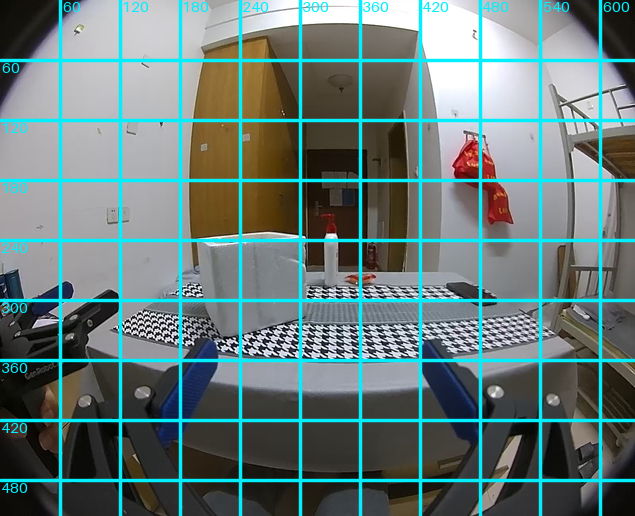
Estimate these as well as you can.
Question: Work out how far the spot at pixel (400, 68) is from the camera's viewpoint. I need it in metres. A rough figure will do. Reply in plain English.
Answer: Roughly 1.8 meters from the viewpoint.

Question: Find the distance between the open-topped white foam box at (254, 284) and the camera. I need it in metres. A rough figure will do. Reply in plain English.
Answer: The camera is 0.4 meters from the open-topped white foam box at (254, 284).

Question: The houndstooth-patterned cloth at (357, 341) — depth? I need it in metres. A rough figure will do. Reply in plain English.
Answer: The camera is 0.4 meters from the houndstooth-patterned cloth at (357, 341).

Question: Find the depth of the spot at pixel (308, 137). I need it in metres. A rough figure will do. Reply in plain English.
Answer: 3.8 meters.

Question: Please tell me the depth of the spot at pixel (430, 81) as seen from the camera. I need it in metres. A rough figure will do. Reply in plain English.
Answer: 1.2 meters.

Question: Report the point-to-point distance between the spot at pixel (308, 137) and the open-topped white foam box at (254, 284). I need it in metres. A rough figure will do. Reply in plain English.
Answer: About 4.1 meters apart.

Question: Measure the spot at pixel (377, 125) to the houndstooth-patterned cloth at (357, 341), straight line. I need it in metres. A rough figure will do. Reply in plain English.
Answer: 4.1 meters or so.

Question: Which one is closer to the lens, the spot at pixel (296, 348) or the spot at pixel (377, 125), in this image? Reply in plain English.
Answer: Going with the spot at pixel (296, 348).

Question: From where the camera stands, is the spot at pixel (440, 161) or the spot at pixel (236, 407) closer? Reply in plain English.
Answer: The spot at pixel (236, 407) sits closer.

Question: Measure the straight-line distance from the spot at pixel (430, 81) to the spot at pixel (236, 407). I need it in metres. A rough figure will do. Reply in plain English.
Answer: Looks like 2.1 meters.

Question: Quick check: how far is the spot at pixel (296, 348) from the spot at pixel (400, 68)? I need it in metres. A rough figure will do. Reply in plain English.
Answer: Roughly 2.8 meters.

